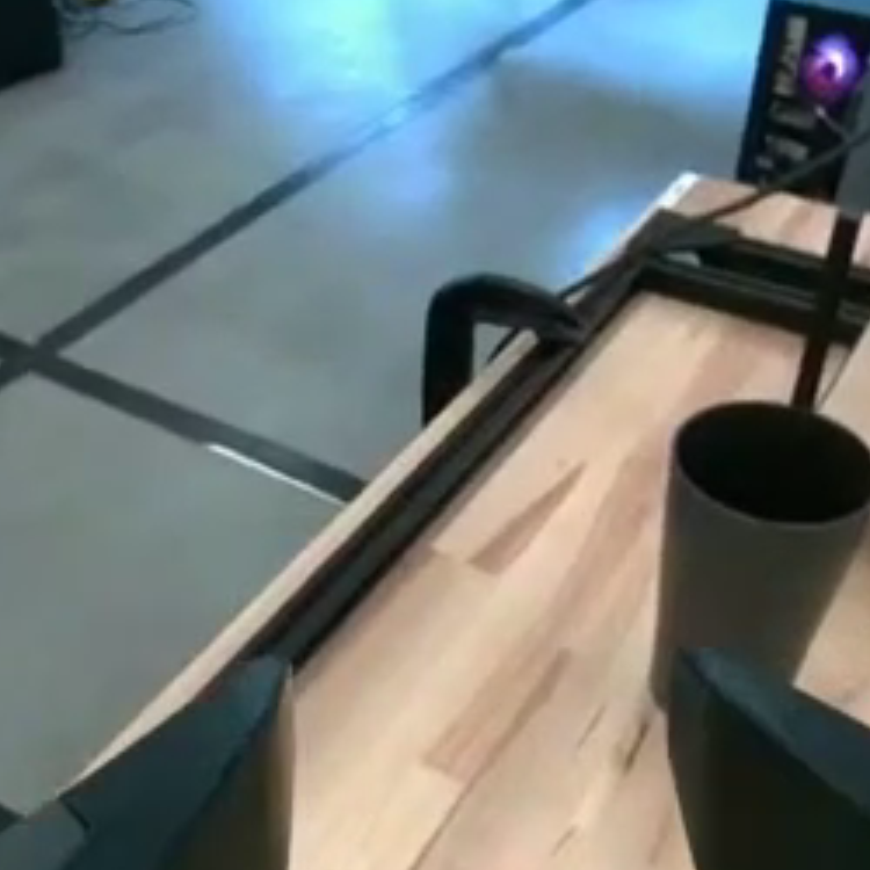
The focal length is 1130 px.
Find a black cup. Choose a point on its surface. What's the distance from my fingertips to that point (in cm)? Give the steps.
Where the fingertips would meet: pixel (477, 704), depth ≈ 11.0 cm
Black cup: pixel (774, 475), depth ≈ 46.5 cm
Ahead = object depth - fingertip depth = 46.5 - 11.0 = 35.5 cm
Right of the fingertips ≈ 15.6 cm
Down from the fingertips ≈ -3.2 cm
Distance = sqrt(ahead^2 + right^2 + down^2) = sqrt(35.5^2 + 15.6^2 + (-3.2)^2) = 38.9 cm
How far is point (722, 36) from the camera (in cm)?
364.4
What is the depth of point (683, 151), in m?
2.991
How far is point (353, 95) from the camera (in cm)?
330.1
